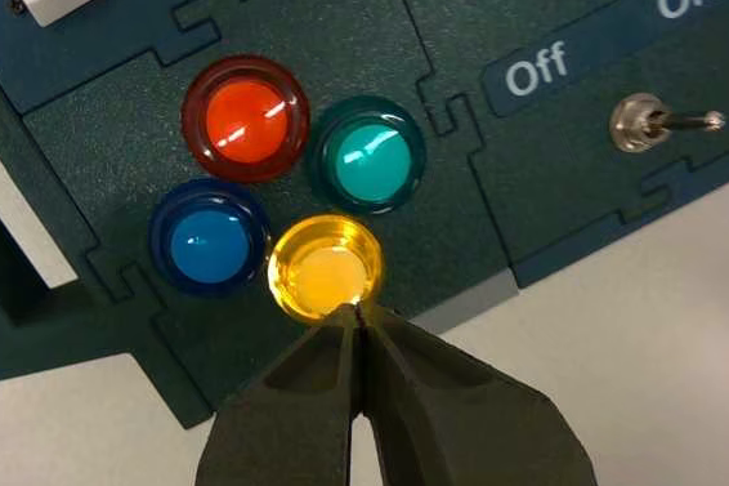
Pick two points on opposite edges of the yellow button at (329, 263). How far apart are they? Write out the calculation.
Real size ≈ 3.3 cm
Edge pixels: (269, 288), (379, 244)
Apparent size = √((379 − 269)² + (288 − 244)²) = 118 px
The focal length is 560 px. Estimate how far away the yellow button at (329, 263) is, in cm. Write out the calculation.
Depth = focal length × real size ÷ apparent size = 560 × 3.3 ÷ 118 = 15.7 cm
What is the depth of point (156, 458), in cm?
26.4
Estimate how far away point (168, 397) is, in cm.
16.4
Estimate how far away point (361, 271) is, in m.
0.15
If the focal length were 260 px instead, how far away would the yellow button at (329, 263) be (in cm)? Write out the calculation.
Depth = focal length × real size ÷ apparent size = 260 × 3.3 ÷ 118 = 7.3 cm
